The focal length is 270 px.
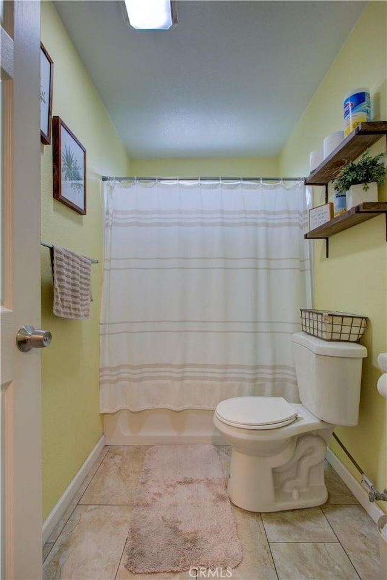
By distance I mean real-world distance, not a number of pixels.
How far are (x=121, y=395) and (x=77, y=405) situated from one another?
0.42 m

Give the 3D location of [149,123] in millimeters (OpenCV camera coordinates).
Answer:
(-334, -1270, 2070)

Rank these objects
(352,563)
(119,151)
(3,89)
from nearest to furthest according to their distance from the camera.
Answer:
(3,89) → (352,563) → (119,151)

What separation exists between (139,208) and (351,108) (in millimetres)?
1316

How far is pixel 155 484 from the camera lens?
4.96 ft

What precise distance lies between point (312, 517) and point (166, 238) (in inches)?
68.8

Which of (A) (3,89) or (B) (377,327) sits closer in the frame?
(A) (3,89)

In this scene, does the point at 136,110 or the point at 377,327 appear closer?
the point at 377,327

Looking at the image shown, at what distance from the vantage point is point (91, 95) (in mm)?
1681

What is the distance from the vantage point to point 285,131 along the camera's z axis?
2.19m

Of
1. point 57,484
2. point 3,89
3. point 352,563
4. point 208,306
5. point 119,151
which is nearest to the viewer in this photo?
point 3,89

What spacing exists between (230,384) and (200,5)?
209 centimetres

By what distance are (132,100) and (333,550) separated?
266cm

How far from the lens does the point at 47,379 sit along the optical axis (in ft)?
3.96

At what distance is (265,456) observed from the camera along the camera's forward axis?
4.40ft

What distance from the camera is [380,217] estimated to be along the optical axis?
121cm

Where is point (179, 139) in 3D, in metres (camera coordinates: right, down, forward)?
(-0.12, -1.27, 2.29)

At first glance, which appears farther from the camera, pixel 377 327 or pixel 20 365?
pixel 377 327

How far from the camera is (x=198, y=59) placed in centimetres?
153

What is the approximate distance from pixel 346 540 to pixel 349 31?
7.87ft

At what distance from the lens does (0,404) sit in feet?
2.01

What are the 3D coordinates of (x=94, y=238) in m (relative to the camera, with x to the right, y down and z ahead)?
(-0.65, -0.34, 1.78)

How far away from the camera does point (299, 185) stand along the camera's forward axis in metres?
1.94
